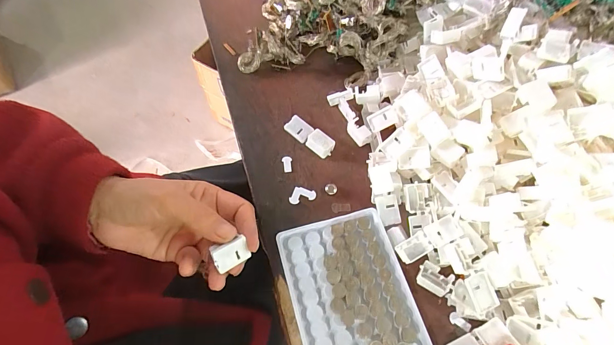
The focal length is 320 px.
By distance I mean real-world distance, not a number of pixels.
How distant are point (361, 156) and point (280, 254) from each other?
12.6 centimetres

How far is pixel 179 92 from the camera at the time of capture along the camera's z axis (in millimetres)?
1267

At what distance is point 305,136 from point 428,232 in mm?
147

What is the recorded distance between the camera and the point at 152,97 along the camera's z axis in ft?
4.080

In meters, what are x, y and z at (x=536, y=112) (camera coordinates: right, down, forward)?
(0.188, -0.049, 0.260)

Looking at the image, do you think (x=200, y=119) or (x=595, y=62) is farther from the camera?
(x=200, y=119)

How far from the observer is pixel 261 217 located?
0.955ft

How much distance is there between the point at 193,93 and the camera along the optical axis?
4.131ft

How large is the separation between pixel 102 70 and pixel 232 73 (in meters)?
1.288

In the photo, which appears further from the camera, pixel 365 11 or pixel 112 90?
pixel 112 90

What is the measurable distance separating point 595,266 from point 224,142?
3.567ft

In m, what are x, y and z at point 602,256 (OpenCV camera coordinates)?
(0.227, 0.065, 0.245)

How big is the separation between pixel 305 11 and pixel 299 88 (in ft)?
0.295

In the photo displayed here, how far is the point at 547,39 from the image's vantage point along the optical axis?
28.1 cm

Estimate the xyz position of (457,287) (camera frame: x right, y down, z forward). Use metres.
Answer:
(0.122, 0.093, 0.259)

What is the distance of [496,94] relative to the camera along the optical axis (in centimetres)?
27.8

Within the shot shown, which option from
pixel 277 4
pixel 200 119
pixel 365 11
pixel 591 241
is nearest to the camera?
pixel 591 241

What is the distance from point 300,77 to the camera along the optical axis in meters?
0.368

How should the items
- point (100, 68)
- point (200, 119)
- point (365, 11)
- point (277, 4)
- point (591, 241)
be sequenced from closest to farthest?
point (591, 241) < point (365, 11) < point (277, 4) < point (200, 119) < point (100, 68)

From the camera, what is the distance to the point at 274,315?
1.325 ft

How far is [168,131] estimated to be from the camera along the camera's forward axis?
3.885 ft

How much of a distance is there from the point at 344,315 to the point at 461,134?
182mm

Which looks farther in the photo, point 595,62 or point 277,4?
point 277,4
